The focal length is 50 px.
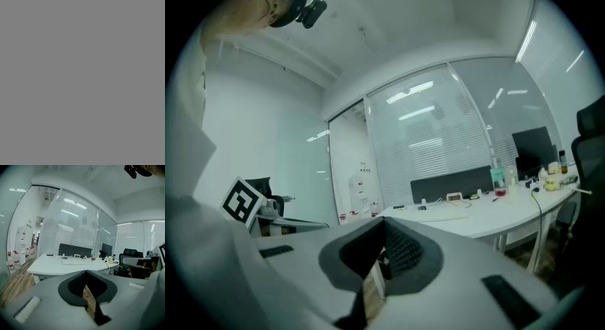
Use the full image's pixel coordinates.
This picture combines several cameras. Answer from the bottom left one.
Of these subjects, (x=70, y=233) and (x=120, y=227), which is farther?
(x=120, y=227)

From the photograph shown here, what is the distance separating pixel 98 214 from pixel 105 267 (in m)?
1.529

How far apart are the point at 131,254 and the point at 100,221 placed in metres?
1.286

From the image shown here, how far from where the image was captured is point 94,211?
4.181 feet

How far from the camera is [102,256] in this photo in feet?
4.657

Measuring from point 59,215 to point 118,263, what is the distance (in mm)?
1812

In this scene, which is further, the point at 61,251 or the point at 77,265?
the point at 61,251

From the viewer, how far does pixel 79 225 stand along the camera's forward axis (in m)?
1.100

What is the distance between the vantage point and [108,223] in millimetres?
1601

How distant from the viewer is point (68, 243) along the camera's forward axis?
1.028 metres

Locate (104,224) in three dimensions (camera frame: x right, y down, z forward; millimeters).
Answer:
(729, -810, 1479)

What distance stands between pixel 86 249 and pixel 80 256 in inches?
9.20

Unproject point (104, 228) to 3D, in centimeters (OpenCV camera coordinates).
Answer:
(72.3, -65.8, 149.3)

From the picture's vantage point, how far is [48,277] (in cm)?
37.0

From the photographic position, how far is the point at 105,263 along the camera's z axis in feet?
3.101

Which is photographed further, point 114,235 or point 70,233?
point 114,235

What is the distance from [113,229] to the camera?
1811 mm

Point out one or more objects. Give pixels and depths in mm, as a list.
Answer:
- desk [48, 267]: 441 mm
- keyboard [73, 261]: 724 mm
